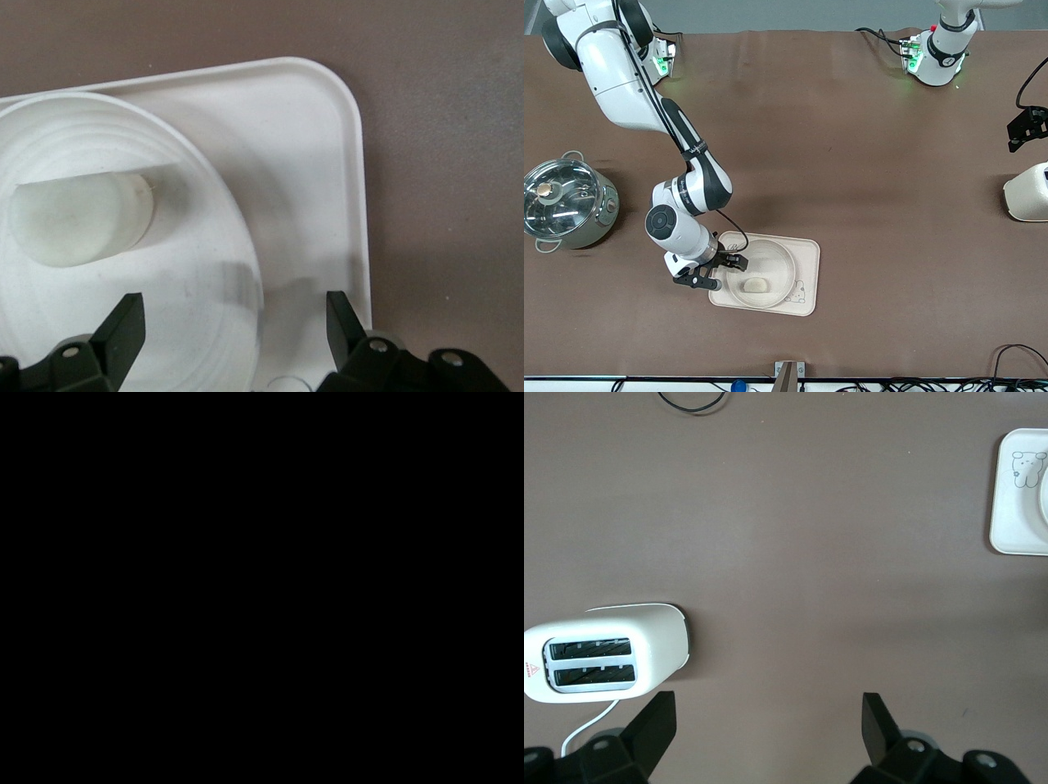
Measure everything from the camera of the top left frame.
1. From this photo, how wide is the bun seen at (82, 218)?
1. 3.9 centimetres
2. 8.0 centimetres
1
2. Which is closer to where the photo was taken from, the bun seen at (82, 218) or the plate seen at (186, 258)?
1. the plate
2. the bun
2
